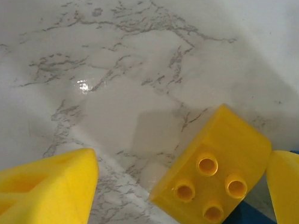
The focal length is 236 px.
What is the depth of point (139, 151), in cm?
12.7
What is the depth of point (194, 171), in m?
0.105
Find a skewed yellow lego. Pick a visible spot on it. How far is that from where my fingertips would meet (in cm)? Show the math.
Where the fingertips would meet: at (182, 161), depth ~ 9.5 cm
Skewed yellow lego: at (214, 176), depth ~ 10.4 cm
Forward = object depth - fingertip depth = 10.4 - 9.5 = 0.9 cm
Right of the fingertips ~ 1.4 cm
Down from the fingertips ~ 0.9 cm
Total distance = sqrt(forward**2 + right**2 + down**2) = sqrt(0.9**2 + 1.4**2 + 0.9**2) = 1.9 cm
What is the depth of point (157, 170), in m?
0.127
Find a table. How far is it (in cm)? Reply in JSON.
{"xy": [139, 35], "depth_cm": 12.1}
